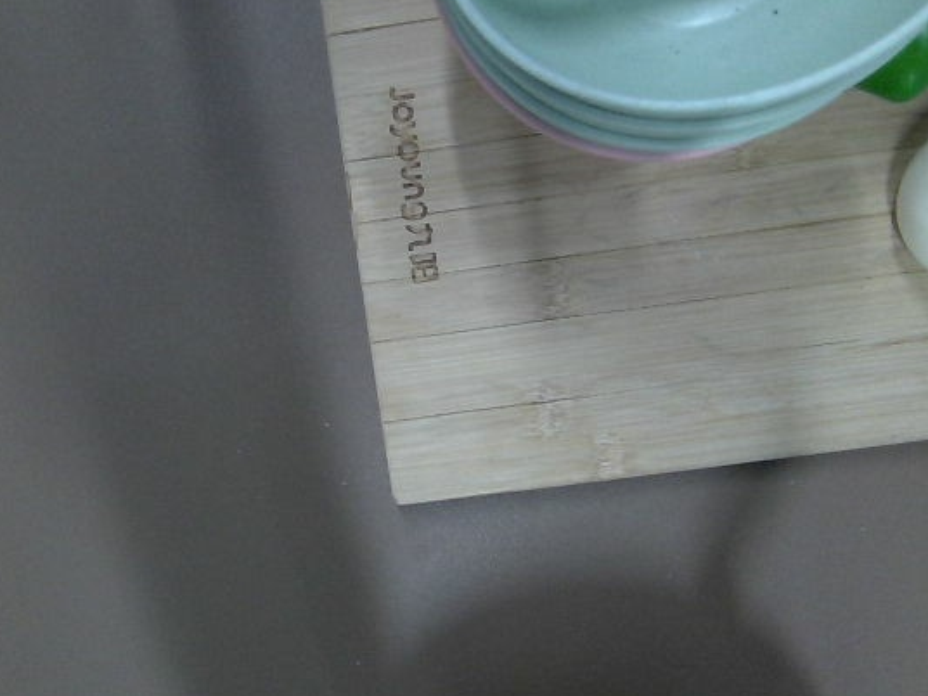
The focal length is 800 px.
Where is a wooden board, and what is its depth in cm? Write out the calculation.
Position in the image: (620, 321)
Edge pixels: (353, 229), (906, 161)
Span in the image = √((906 − 353)² + (229 − 161)²) = 557 px
True span ≈ 20.1 cm
Distance from the camera = focal length × true span ÷ span in the image = 800 × 20.1 ÷ 557 = 28.9 cm
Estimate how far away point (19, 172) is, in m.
0.315
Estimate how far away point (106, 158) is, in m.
0.313
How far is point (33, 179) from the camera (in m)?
0.315
